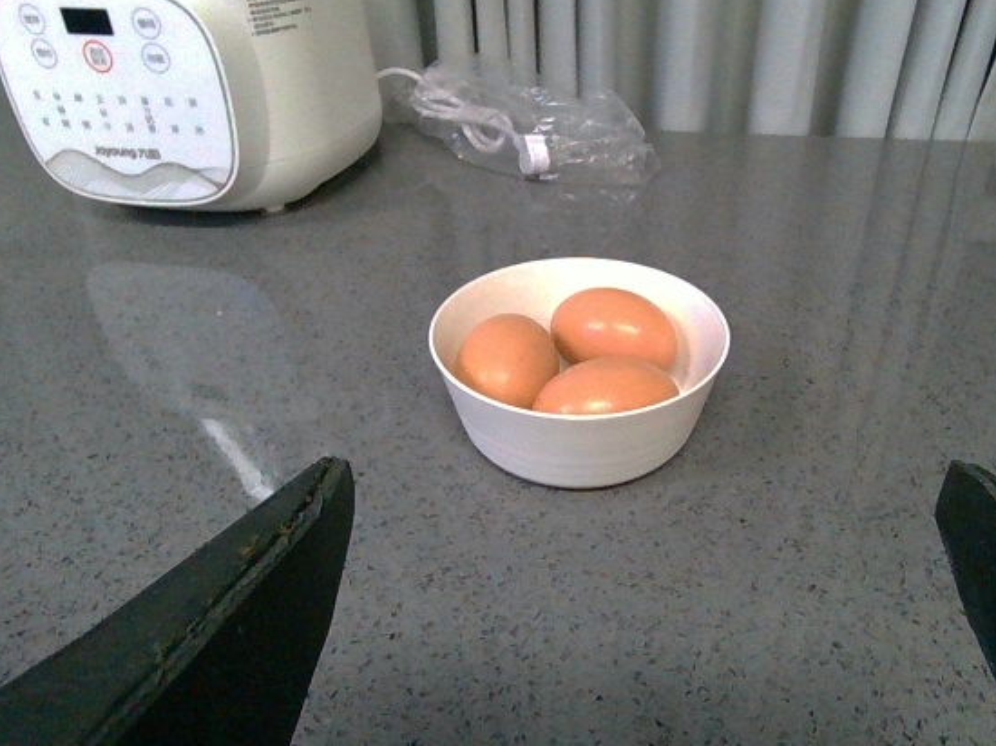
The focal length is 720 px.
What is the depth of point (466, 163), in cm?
59.0
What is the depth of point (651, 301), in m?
0.322
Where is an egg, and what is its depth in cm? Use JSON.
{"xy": [600, 321], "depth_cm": 30.4}
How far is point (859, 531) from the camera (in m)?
0.253
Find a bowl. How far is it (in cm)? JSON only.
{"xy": [564, 451], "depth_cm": 24.7}
